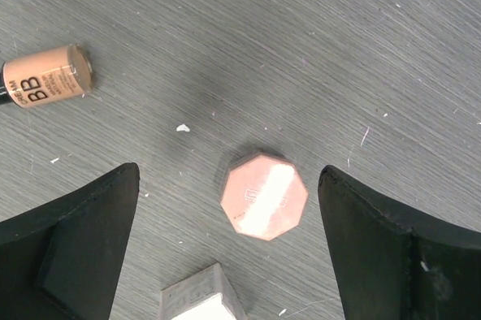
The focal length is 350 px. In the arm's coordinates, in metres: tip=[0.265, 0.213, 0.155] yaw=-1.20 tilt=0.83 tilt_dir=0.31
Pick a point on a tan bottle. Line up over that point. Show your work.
Tan bottle: at (46, 76)
Spot straight below the gripper: (217, 142)
Gap right in the image ≈ -0.118 m
Gap up in the image ≈ 0.049 m
Image right, in the arm's axes = (cos(yaw), sin(yaw)) = (cos(-1.20), sin(-1.20)) = (0.362, -0.932)
Image up, in the arm's axes = (-sin(yaw), cos(yaw)) = (0.932, 0.362)
Move = gap right · image right + gap up · image up = -0.118 · (0.362, -0.932) + 0.049 · (0.932, 0.362) = (0.003, 0.128) m
Goal = tip + move = (0.265, 0.213) + (0.003, 0.128) = (0.268, 0.341) m
Length of the move = √(0.003² + 0.128²) = 0.128 m
Already lined up (within 0.02 m)? 0.128 ≥ 0.02, so no
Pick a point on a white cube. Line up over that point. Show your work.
White cube: at (200, 299)
Spot straight below the gripper: (217, 142)
Gap right in the image ≈ -0.014 m
Gap up in the image ≈ -0.114 m
Image right, in the arm's axes = (cos(yaw), sin(yaw)) = (cos(-1.20), sin(-1.20)) = (0.362, -0.932)
Image up, in the arm's axes = (-sin(yaw), cos(yaw)) = (0.932, 0.362)
Move = gap right · image right + gap up · image up = -0.014 · (0.362, -0.932) + (-0.114) · (0.932, 0.362) = (-0.111, -0.028) m
Goal = tip + move = (0.265, 0.213) + (-0.111, -0.028) = (0.154, 0.185) m
Length of the move = √((-0.111)² + (-0.028)²) = 0.114 m
Already lined up (within 0.02 m)? 0.114 ≥ 0.02, so no
